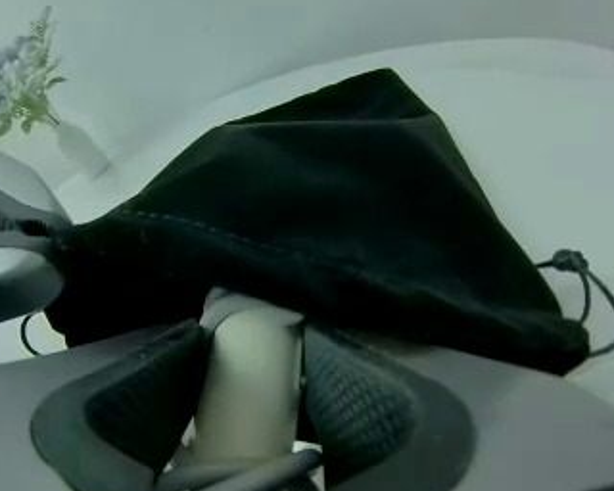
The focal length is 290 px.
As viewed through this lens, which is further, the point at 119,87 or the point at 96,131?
the point at 96,131

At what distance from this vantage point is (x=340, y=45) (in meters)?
0.419

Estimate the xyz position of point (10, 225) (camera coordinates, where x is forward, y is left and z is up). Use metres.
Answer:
(0.069, 0.100, 0.001)

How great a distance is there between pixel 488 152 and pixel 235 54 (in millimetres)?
420

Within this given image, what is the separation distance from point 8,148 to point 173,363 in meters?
0.815

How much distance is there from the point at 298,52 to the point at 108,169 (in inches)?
16.96

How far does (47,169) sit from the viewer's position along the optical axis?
52.5 centimetres

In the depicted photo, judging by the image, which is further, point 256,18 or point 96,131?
point 96,131

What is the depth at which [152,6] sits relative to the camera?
32.3cm

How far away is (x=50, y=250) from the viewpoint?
75mm

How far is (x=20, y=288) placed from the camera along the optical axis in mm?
67

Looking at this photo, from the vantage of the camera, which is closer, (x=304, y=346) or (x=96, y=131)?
(x=304, y=346)

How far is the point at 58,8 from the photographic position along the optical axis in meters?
0.279

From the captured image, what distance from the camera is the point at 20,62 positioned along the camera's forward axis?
23.9 cm

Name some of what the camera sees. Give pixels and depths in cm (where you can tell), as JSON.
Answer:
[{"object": "hair dryer", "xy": [250, 346], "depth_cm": 10.5}, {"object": "black cloth bag", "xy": [342, 204]}]

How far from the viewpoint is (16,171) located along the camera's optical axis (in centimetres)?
8.0

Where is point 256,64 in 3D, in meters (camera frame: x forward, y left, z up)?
(0.433, 0.081, 0.313)

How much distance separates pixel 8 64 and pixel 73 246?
1.500 feet
